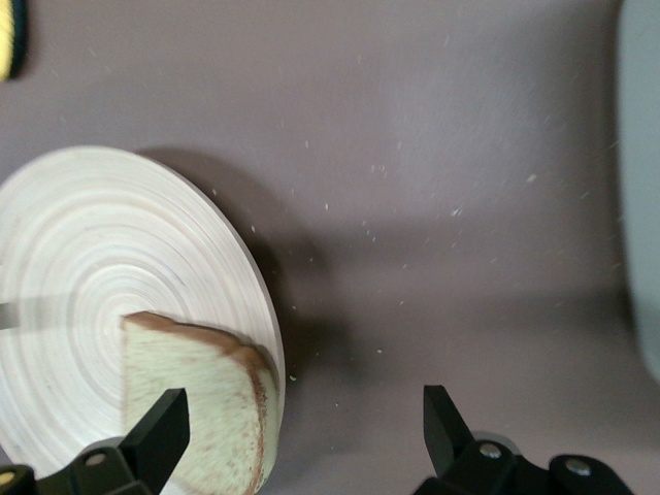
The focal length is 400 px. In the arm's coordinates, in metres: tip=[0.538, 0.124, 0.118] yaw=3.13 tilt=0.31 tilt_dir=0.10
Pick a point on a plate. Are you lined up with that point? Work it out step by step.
Plate: at (93, 258)
Going straight down, the gripper lands at: (368, 309)
Gap right in the image ≈ -0.230 m
Gap up in the image ≈ 0.028 m
Image right, in the arm's axes = (cos(yaw), sin(yaw)) = (cos(3.13), sin(3.13)) = (-1.000, 0.012)
Image up, in the arm's axes = (-sin(yaw), cos(yaw)) = (-0.012, -1.000)
Move = gap right · image right + gap up · image up = -0.230 · (-1.000, 0.012) + 0.028 · (-0.012, -1.000) = (0.230, -0.031) m
New position = tip + move = (0.538, 0.124) + (0.230, -0.031) = (0.768, 0.093) m
Length of the move = √(0.230² + (-0.031)²) = 0.232 m
Lined up (within 0.02 m)? 0.232 ≥ 0.02, so no
